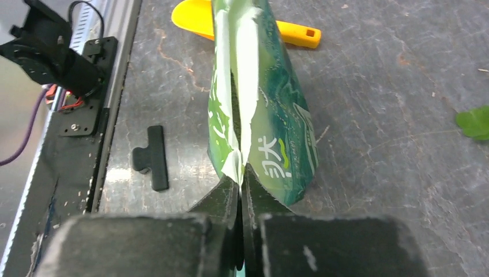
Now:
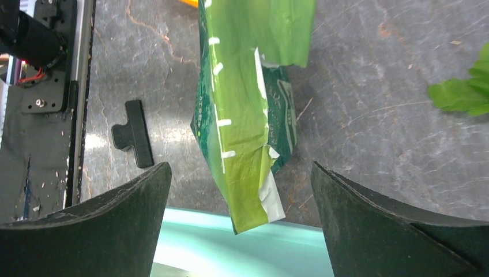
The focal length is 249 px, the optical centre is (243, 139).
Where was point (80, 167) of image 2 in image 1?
[101, 188]
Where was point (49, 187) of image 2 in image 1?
[71, 205]
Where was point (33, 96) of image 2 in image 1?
[70, 121]
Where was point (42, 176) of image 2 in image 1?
[67, 195]
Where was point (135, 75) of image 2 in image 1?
[160, 103]
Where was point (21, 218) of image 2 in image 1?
[42, 234]
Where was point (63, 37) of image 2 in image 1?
[102, 70]
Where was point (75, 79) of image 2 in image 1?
[107, 106]
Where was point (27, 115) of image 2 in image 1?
[63, 138]
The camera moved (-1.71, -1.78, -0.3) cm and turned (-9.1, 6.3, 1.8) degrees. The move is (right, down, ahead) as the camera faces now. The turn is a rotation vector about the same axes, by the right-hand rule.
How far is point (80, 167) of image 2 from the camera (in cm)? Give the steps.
Same point in image 1: (101, 188)
Lens distortion: small
Corrected for the turn = (101, 188) rotated by (9.1, -6.3, -1.8) degrees = (67, 155)
Shift in x = 67 - 80 = -13 px
Pixels from centre = 67 - 243 = -176 px
Depth = (focal length · move right - pixels from centre · move ahead) / shift = (249 · (-1.71) - (-176) · (-0.3)) / (-13) = (-425.79 - 52.8) / (-13) = -478.59 / (-13) = 36.8 cm
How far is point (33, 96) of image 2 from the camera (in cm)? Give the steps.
Same point in image 1: (70, 121)
Lens distortion: small
Corrected for the turn = (70, 121) rotated by (9.1, -6.3, -1.8) degrees = (20, 83)
Shift in x = 20 - 33 = -13 px
Pixels from centre = 20 - 243 = -223 px
Depth = (focal length · move right - pixels from centre · move ahead) / shift = (249 · (-1.71) - (-223) · (-0.3)) / (-13) = (-425.79 - 66.9) / (-13) = -492.69 / (-13) = 37.9 cm
